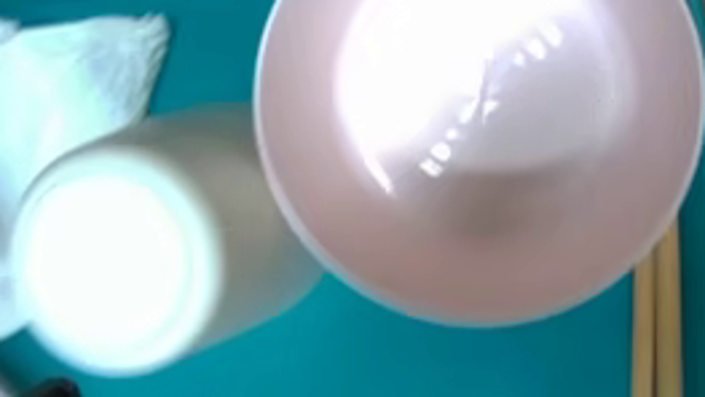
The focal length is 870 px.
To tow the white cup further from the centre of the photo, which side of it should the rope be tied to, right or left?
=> Left
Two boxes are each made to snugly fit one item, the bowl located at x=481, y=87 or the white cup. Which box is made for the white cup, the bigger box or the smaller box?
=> The smaller box
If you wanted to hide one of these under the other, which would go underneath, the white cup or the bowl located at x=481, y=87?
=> The white cup
